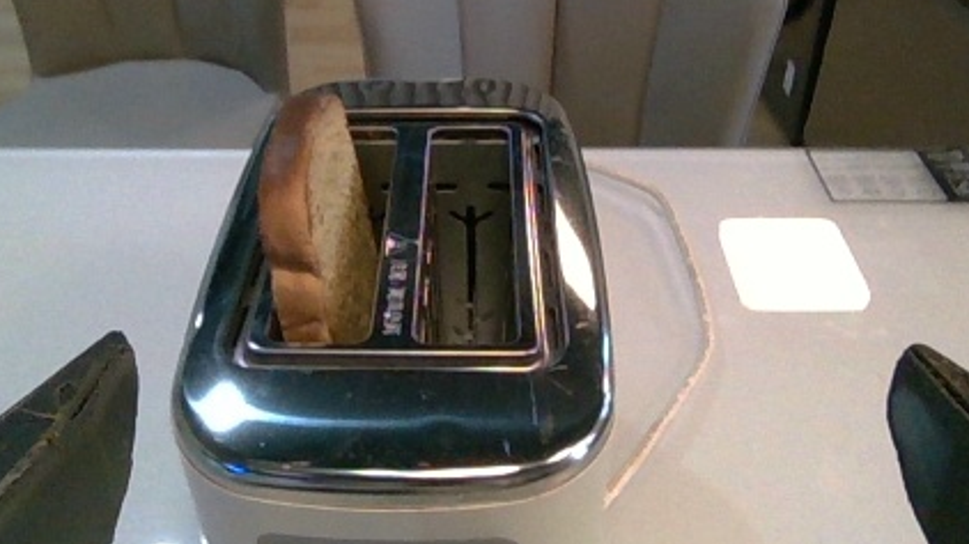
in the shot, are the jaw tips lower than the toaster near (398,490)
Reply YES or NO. NO.
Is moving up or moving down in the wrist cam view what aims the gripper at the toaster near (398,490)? down
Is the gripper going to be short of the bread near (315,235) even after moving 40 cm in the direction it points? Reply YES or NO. NO.
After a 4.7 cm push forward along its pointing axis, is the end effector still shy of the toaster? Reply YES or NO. YES.
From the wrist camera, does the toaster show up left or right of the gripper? left
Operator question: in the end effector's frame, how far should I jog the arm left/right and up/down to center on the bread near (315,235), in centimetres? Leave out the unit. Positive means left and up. +5, -12
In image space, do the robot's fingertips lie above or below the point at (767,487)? Above.
